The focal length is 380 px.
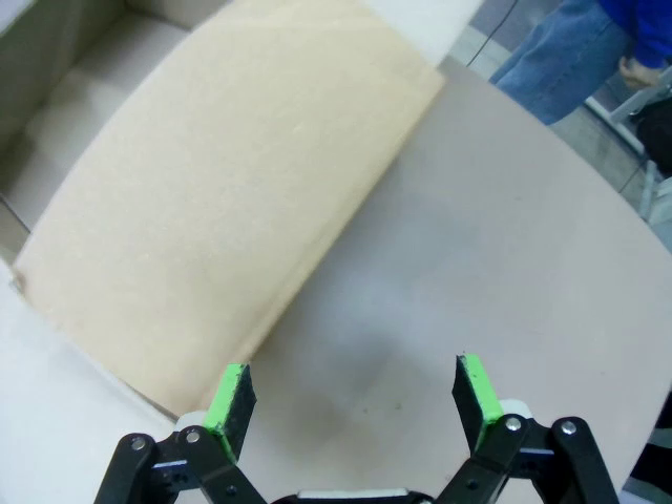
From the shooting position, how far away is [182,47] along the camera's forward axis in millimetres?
154

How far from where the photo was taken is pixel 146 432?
0.550 feet

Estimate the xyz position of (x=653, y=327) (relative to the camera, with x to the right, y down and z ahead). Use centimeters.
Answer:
(33.6, 6.8, 29.7)

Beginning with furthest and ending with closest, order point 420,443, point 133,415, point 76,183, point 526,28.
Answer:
point 526,28 > point 420,443 > point 133,415 > point 76,183

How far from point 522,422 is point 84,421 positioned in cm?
20.8

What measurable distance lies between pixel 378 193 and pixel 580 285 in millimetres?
204

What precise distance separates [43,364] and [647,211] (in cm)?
195.1

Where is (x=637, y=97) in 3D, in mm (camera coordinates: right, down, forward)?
(1285, -705, 1131)

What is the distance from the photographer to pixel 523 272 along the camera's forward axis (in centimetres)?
29.5

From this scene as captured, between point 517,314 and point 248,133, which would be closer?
point 248,133

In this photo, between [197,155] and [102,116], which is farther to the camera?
[102,116]

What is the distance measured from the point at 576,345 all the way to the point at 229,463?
31.9cm

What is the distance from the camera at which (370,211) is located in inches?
11.61

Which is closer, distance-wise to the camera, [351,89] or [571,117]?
[351,89]

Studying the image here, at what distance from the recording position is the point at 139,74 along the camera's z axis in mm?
302

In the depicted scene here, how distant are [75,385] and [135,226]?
10.1 centimetres

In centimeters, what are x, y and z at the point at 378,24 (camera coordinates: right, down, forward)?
(2.4, -13.4, 18.3)

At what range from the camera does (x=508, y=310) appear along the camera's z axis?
28.9cm

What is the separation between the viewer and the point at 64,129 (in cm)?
28.9

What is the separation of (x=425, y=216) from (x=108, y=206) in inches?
9.00

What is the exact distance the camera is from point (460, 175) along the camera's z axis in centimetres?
30.4

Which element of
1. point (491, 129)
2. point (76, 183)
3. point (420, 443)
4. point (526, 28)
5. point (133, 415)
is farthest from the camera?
point (526, 28)

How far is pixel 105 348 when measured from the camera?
6.06 inches
